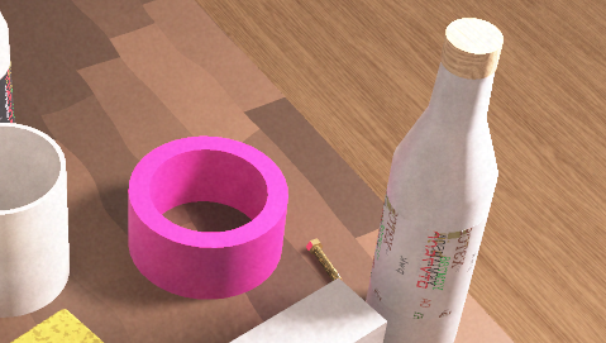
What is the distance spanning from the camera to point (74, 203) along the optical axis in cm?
93.6

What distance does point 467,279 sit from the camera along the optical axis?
32.68 inches

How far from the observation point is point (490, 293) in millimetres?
1892

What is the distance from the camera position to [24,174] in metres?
0.878

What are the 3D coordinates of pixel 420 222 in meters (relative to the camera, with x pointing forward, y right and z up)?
(0.784, 0.066, -0.028)

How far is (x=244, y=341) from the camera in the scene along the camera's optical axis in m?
0.791

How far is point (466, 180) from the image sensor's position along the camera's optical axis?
30.14 inches

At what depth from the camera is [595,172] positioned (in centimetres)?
208.9

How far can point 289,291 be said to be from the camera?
89.6 centimetres

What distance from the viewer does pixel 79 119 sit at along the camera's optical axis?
3.272 feet
